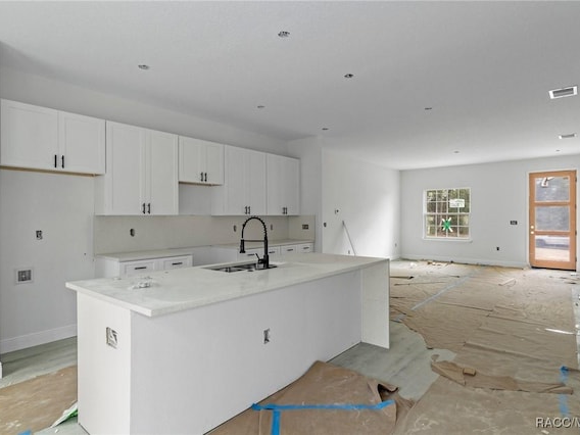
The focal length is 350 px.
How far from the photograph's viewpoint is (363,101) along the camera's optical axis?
431cm

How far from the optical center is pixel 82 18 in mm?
2488

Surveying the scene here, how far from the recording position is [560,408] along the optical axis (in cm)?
242

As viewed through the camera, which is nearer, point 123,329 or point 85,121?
point 123,329

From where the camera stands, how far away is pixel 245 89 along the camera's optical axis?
3.91 m

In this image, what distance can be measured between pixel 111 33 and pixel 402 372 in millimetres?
3597

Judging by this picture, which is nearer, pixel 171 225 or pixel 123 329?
pixel 123 329

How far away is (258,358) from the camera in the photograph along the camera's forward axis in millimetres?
2464

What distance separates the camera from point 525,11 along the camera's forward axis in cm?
242

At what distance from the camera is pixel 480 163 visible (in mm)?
9169

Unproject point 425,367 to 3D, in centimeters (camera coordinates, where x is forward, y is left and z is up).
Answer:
(311, -119, -131)

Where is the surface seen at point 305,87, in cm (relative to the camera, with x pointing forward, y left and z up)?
(384, -17, 142)

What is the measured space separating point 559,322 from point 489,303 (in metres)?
0.94

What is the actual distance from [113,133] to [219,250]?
210 cm

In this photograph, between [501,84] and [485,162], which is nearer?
[501,84]

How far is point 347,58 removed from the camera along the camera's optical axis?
10.3 ft

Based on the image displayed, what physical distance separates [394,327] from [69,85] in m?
4.55

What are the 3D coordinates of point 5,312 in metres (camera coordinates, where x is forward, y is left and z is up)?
(3.40, 2.78, -0.93)

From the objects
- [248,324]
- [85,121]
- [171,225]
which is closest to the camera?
[248,324]

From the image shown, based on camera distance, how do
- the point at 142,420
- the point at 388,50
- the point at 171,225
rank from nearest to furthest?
the point at 142,420
the point at 388,50
the point at 171,225

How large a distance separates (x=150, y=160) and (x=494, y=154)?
288 inches

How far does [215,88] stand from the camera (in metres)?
3.87

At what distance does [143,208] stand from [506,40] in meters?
3.92
